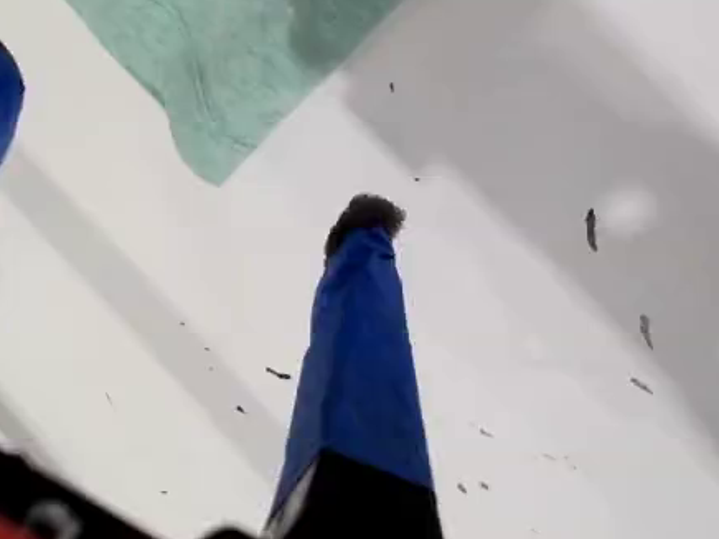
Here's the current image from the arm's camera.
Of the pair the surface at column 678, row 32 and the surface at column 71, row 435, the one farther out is the surface at column 71, row 435.
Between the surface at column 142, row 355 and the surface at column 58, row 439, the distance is 10 cm.
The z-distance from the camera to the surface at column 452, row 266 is 22 cm.
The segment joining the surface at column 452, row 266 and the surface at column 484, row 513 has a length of 9 cm.
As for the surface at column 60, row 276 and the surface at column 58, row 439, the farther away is the surface at column 58, row 439.
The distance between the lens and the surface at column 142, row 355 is 33 cm.
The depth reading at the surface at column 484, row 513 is 26 cm.
